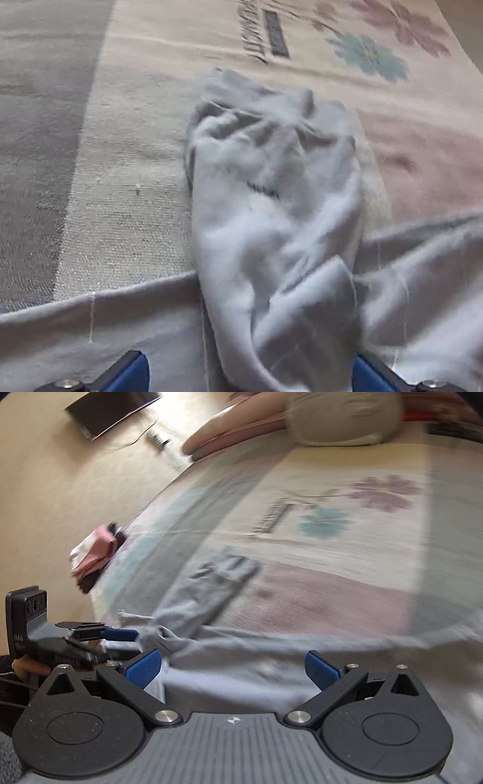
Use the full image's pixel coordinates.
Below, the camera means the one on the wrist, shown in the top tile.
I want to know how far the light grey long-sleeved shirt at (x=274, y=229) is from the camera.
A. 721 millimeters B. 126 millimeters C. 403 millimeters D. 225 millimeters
D

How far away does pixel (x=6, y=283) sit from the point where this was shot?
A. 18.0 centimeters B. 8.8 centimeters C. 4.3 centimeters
A

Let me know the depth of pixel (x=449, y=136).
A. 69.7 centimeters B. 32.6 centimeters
B

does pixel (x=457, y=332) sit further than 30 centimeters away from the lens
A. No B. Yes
A

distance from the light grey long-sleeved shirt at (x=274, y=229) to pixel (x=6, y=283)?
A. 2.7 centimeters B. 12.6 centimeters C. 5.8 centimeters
B

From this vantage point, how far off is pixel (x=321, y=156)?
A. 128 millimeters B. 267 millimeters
B

